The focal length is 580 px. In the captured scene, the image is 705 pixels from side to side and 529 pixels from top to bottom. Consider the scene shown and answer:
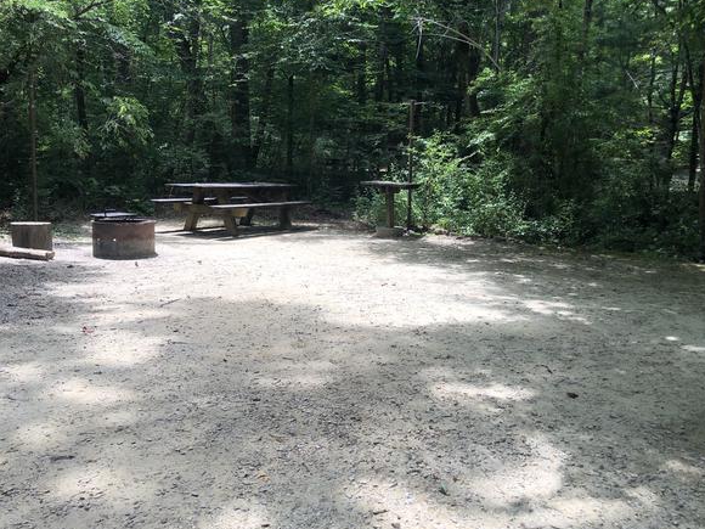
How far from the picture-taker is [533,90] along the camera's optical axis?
32.3ft

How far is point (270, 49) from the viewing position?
14.8 metres

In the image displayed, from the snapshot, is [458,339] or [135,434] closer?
[135,434]

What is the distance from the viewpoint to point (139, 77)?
43.3ft

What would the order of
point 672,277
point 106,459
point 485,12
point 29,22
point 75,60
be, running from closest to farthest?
point 106,459 → point 672,277 → point 29,22 → point 75,60 → point 485,12

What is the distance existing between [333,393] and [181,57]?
15.3 meters

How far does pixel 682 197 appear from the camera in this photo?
962cm

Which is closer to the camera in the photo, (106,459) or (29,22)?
(106,459)

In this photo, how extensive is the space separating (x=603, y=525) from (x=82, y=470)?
1955 millimetres

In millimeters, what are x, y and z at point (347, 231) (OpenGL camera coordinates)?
(-105, 654, -11372)

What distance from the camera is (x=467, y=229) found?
33.3 feet

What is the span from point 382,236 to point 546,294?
194 inches

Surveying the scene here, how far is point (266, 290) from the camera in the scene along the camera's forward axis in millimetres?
5800

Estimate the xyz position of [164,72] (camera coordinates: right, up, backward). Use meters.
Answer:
(-4.43, 4.54, -13.56)

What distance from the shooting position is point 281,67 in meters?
14.5

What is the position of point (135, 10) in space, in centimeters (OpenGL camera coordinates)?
(-482, 565, -1272)

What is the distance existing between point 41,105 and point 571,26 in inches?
388

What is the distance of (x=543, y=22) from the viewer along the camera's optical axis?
9.75m

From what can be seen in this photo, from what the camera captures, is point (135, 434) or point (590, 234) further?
point (590, 234)

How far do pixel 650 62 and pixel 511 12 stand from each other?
153 inches

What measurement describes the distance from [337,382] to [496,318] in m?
1.99

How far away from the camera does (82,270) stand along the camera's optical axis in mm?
6604

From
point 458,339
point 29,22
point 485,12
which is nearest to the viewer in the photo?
point 458,339
